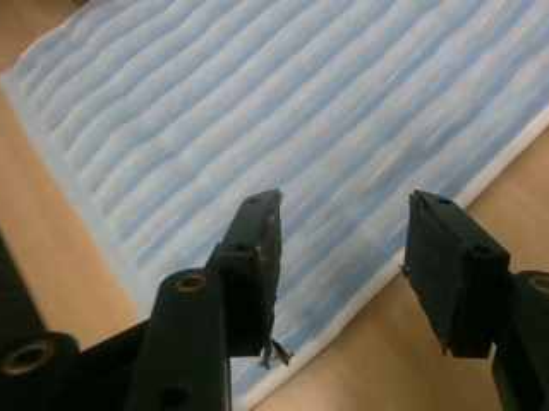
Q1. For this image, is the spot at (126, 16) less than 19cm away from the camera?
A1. no

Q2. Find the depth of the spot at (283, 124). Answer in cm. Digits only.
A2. 18.9

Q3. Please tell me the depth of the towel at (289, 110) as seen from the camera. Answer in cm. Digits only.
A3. 19.2

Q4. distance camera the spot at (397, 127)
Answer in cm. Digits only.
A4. 17.2

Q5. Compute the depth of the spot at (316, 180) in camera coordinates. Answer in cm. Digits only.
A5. 17.3

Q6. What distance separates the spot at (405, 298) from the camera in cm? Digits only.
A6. 14.5

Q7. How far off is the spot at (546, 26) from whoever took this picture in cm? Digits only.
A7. 17.0

